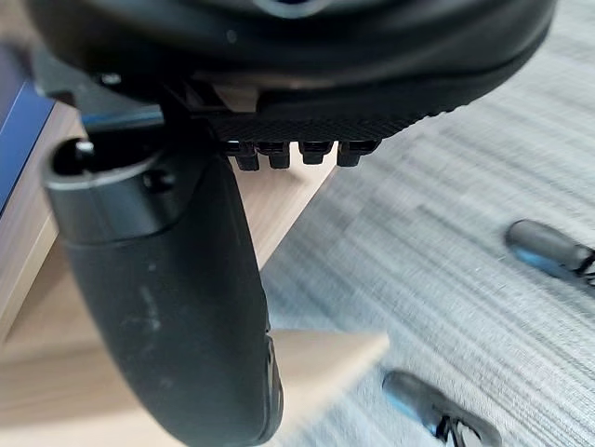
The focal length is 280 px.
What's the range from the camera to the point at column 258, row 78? 52 mm
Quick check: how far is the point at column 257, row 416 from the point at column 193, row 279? 52 mm
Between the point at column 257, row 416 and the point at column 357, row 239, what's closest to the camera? the point at column 257, row 416
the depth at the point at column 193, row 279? 55 mm
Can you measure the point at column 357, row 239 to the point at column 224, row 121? 583 mm
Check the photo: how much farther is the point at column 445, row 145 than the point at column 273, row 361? 494 mm
